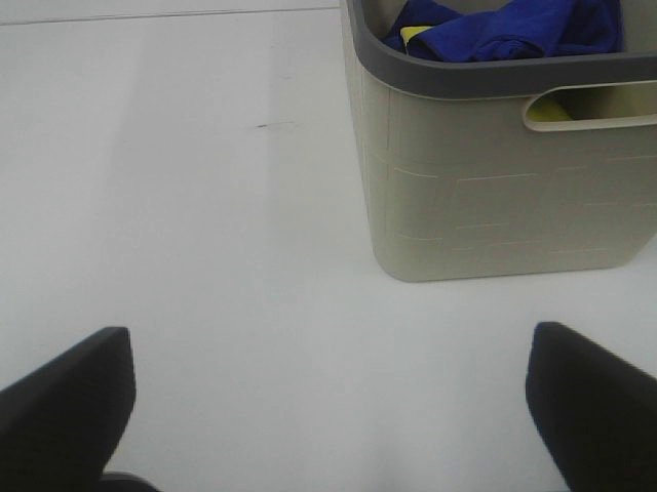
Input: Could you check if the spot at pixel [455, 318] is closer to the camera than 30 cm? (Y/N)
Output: N
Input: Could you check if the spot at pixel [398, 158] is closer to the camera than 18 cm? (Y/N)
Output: N
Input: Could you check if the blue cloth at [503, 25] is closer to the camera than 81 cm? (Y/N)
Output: Y
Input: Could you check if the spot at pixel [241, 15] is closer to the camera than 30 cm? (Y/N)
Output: N
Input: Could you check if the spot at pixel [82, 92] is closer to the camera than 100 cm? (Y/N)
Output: Y
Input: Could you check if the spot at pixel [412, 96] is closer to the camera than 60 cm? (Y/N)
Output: Y
